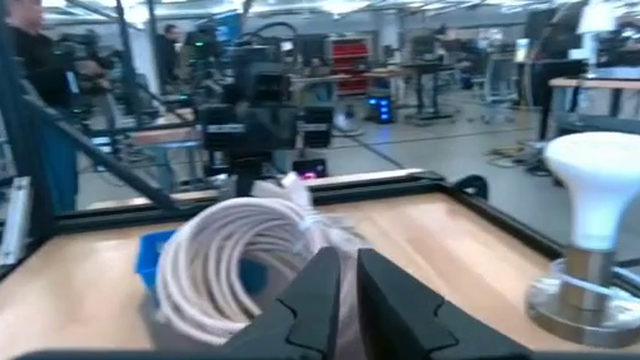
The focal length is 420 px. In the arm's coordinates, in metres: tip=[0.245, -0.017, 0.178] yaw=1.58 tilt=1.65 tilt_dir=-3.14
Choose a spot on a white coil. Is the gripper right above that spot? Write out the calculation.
White coil: at (229, 267)
Where the gripper would land: below the picture
Gap right in the picture ≈ -0.088 m
Gap up in the picture ≈ 0.219 m
Picture right, in the arm's axes = (cos(yaw), sin(yaw)) = (cos(1.58), sin(1.58)) = (-0.009, 1.000)
Picture up, in the arm's axes = (-sin(yaw), cos(yaw)) = (-1.000, -0.009)
Move = gap right · picture right + gap up · picture up = -0.088 · (-0.009, 1.000) + 0.219 · (-1.000, -0.009) = (-0.218, -0.090) m
Target = tip + move = (0.245, -0.017) + (-0.218, -0.090) = (0.027, -0.107) m
Distance to move = √((-0.218)² + (-0.090)²) = 0.236 m
Lined up (within 0.02 m)? 0.236 ≥ 0.02, so no
